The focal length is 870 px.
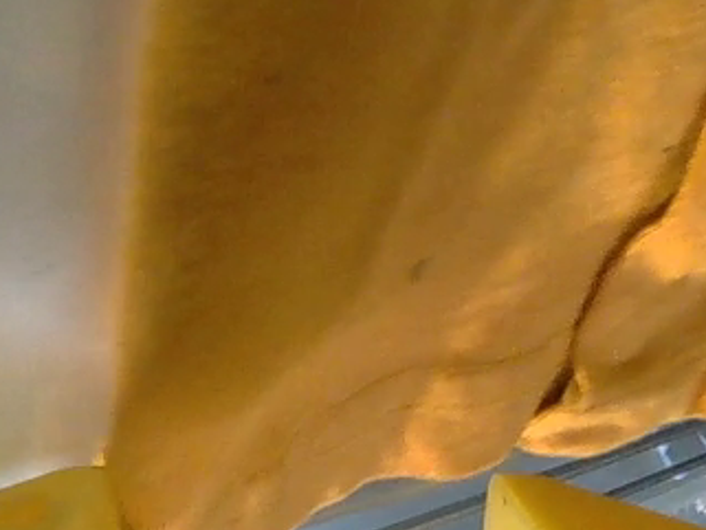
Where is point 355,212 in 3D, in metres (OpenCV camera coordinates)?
(0.000, -0.006, 0.098)

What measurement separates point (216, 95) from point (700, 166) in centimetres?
7.9

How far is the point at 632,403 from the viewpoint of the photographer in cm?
16.0

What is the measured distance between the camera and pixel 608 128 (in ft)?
0.38

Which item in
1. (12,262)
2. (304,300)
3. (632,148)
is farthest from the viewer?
(632,148)

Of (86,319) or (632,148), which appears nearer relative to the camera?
(86,319)

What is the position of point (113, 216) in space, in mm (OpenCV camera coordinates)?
(-23, -5, 84)

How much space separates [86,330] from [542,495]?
50 mm

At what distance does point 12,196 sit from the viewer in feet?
0.23

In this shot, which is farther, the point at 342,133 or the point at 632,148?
the point at 632,148

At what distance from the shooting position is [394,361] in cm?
12.9

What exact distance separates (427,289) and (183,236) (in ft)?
0.15

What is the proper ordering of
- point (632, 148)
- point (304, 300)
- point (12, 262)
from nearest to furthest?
point (12, 262), point (304, 300), point (632, 148)

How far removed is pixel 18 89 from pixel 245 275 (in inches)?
1.41

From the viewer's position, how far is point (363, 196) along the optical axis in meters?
0.10

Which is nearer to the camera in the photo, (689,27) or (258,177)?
(258,177)

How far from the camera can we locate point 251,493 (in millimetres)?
113

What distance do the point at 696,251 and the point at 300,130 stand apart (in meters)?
0.08

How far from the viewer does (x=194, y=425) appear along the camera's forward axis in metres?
0.10

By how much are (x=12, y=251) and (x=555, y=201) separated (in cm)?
7.6

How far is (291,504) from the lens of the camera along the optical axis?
12.2cm

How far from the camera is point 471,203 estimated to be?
11.4cm

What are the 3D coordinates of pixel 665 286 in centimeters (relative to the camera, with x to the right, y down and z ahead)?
(5.0, 0.3, 14.4)
